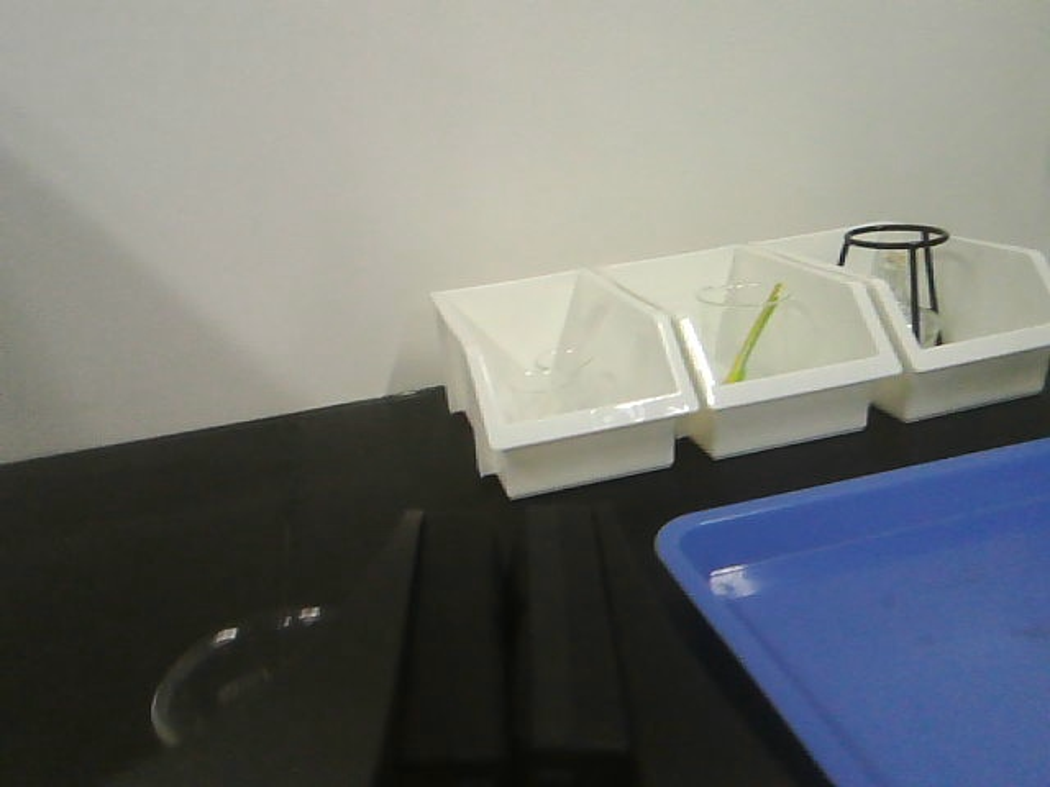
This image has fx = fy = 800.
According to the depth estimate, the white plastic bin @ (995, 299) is 68 cm from the camera.
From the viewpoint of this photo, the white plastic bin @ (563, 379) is 71 cm away.
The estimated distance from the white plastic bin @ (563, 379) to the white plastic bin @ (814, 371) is 22 cm.
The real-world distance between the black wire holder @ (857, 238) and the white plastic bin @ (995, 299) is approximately 12 cm.
